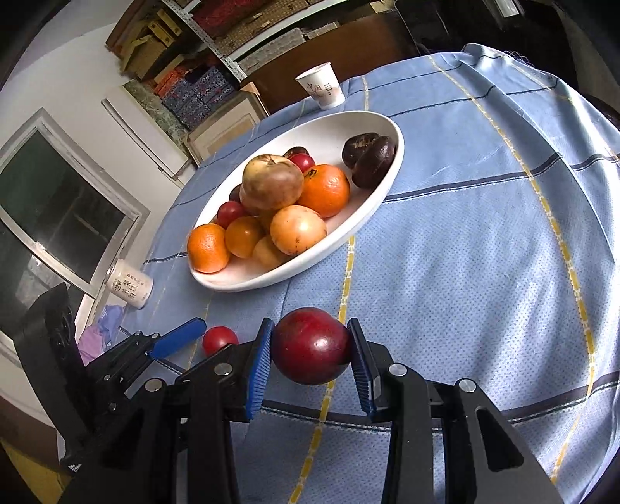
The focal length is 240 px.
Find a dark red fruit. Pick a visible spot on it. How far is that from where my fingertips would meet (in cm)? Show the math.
Where the fingertips would meet: pixel (313, 330), depth ≈ 12.9 cm
Dark red fruit: pixel (310, 345), depth ≈ 10.2 cm
Forward = object depth - fingertip depth = 10.2 - 12.9 = -2.7 cm
Right of the fingertips ≈ -0.2 cm
Down from the fingertips ≈ -0.1 cm
Distance = √(forward² + right² + down²) = √((-2.7)² + (-0.2)² + (-0.1)²) = 2.7 cm
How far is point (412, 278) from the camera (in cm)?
14.3
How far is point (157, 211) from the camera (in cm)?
124.8
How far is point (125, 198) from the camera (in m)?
1.08
